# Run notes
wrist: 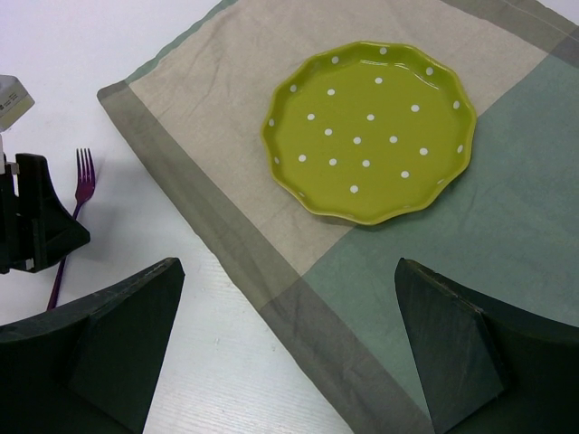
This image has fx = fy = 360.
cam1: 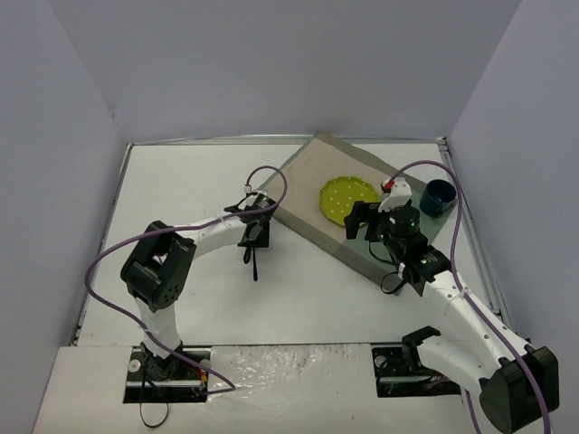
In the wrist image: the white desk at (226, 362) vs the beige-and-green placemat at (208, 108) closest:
white desk
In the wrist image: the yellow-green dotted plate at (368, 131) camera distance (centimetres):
34.3
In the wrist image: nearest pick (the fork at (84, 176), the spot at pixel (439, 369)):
spot at pixel (439, 369)
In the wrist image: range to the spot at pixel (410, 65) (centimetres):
35.2
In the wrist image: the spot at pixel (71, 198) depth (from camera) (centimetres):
40.2
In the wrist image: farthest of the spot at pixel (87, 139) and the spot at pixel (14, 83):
spot at pixel (87, 139)
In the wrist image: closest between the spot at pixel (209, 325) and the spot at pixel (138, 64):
spot at pixel (209, 325)
